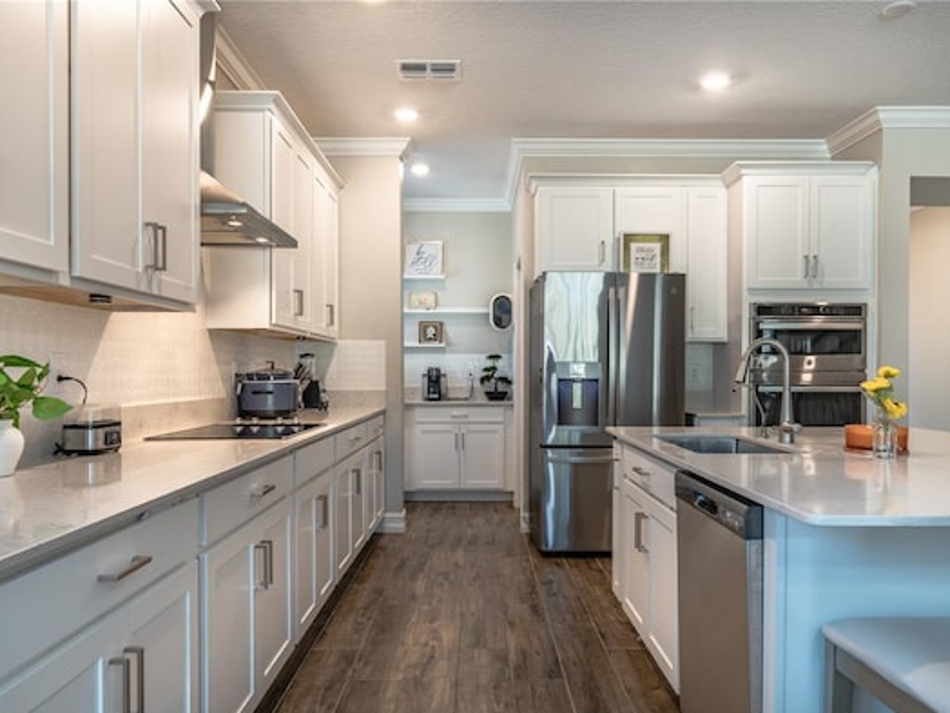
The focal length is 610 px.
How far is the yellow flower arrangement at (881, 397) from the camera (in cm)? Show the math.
Endpoints: (869, 378), (903, 418)
True size ~ 16.3 cm
Apparent size = sqrt((903 - 869)**2 + (418 - 378)**2) = 52 px
Depth = focal length * true size / apparent size = 610 * 16.3 / 52 = 191.2 cm
